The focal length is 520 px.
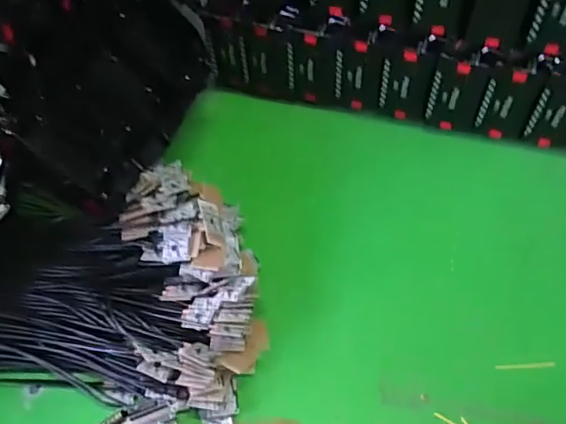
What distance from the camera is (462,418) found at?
0.40 meters

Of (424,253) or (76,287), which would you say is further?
(424,253)

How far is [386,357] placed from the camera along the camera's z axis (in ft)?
1.46

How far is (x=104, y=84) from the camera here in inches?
24.19

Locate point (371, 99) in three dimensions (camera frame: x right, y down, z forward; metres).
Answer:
(0.107, -0.133, 0.636)

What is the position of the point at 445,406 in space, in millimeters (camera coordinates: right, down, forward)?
(133, 160, 411)

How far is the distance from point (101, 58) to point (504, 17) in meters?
0.43

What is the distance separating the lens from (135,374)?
0.43 meters

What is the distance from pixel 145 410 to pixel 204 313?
0.09 m

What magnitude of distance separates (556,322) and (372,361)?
182 millimetres

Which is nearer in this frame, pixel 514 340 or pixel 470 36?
pixel 514 340

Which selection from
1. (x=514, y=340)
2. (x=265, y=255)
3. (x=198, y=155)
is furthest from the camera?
(x=198, y=155)

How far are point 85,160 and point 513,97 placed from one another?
46.4cm

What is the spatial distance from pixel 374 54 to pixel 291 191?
177mm

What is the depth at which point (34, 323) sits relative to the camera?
44.8cm

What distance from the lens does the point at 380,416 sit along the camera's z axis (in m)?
0.41

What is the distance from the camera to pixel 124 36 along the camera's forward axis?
632 mm

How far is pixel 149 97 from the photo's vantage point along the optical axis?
64.6 cm

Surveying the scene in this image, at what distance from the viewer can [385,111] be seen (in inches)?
25.50

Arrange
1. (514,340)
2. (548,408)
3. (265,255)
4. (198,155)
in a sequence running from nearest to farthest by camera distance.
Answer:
(548,408) < (514,340) < (265,255) < (198,155)

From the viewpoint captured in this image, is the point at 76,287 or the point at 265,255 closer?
the point at 76,287

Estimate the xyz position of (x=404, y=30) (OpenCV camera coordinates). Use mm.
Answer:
(127, -186, 553)

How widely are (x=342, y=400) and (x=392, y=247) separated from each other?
172mm
